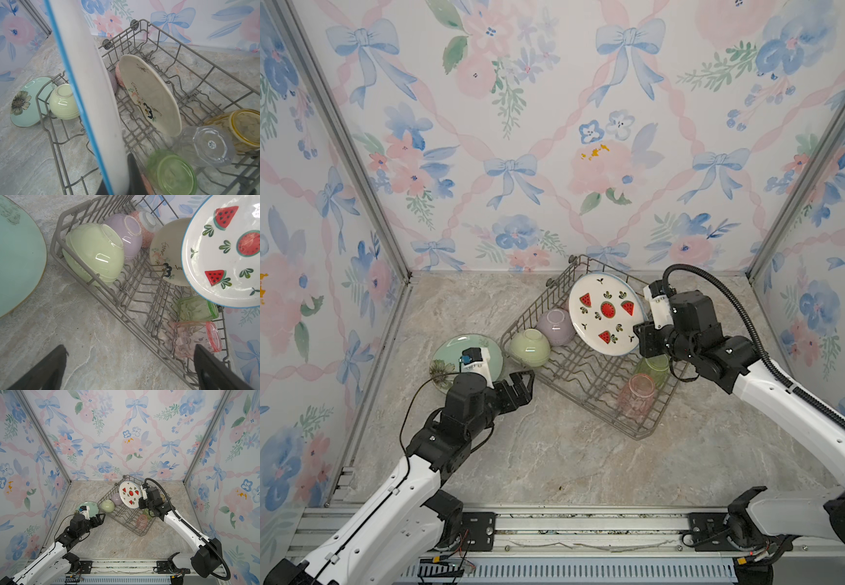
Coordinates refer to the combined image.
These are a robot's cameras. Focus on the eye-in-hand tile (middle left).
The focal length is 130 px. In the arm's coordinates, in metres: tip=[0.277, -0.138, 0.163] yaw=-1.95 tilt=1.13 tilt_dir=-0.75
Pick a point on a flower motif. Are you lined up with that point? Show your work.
Flower motif: pixel (167, 270)
Going straight down, the gripper lands at: (67, 356)
Error right in the image ~ 0.250 m
Error up in the image ~ 0.227 m
Image right, in the arm's axes = (cos(yaw), sin(yaw)) = (cos(-1.95), sin(-1.95)) = (-0.370, -0.929)
Image up, in the arm's axes = (-sin(yaw), cos(yaw)) = (0.929, -0.370)
Move = error right * image right + error up * image up = 0.250 * (-0.370, -0.929) + 0.227 * (0.929, -0.370) = (0.118, -0.316) m
New position = tip + move = (0.277, -0.138) + (0.118, -0.316) = (0.395, -0.454) m
Length of the move = sqrt(0.118**2 + (-0.316)**2) = 0.337 m
Lined up (within 0.02 m)? 0.337 >= 0.02, so no
